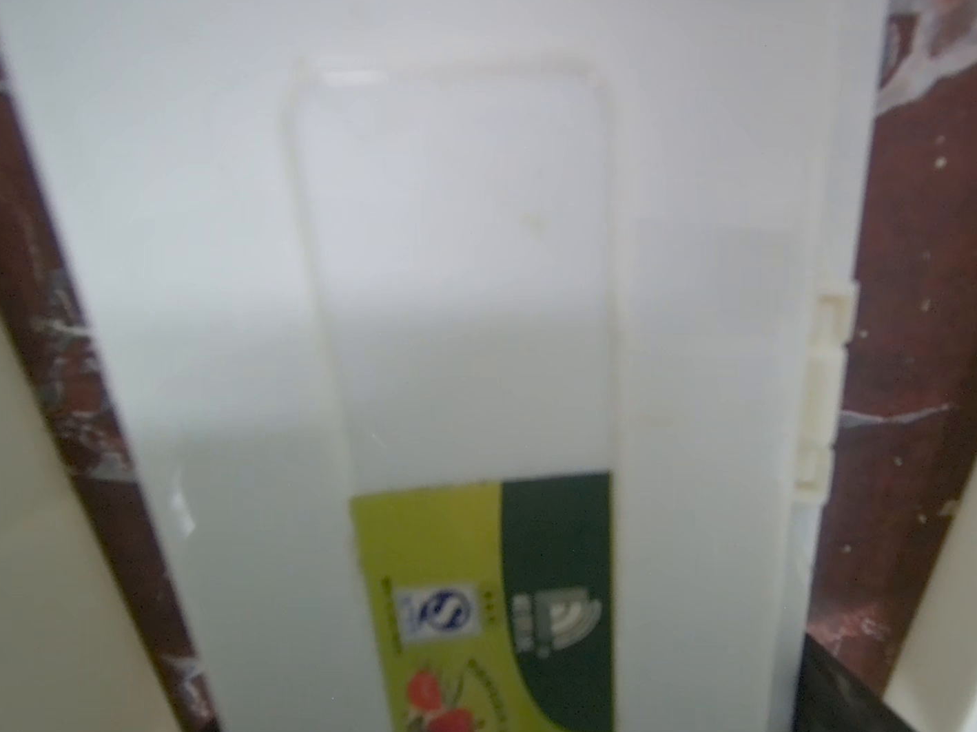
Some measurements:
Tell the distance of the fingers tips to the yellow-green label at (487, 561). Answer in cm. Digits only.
5.0
